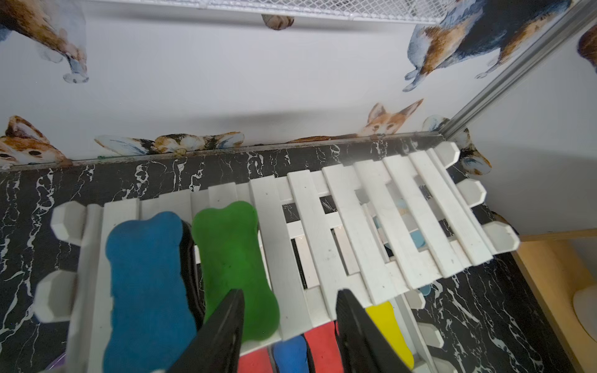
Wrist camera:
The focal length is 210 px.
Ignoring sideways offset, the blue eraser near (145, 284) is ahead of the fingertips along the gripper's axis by 0.8 centimetres.
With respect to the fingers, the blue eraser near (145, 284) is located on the left.
